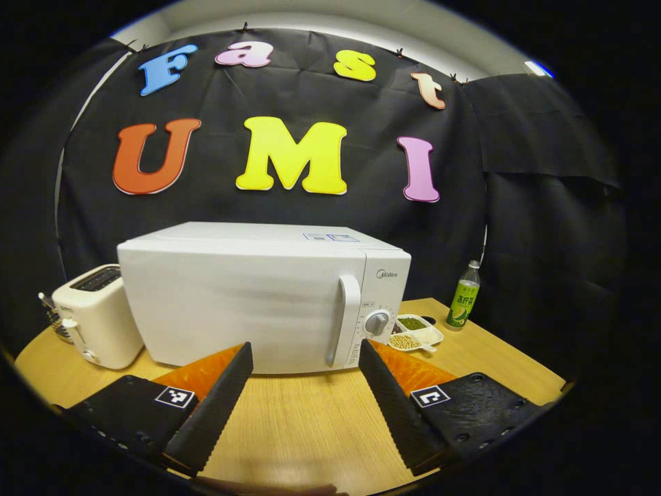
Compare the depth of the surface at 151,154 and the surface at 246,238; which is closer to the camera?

The surface at 246,238

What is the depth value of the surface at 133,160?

0.458 m

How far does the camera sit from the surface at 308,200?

0.681 m

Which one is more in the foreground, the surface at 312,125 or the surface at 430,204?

The surface at 312,125

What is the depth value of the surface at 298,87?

0.609 m

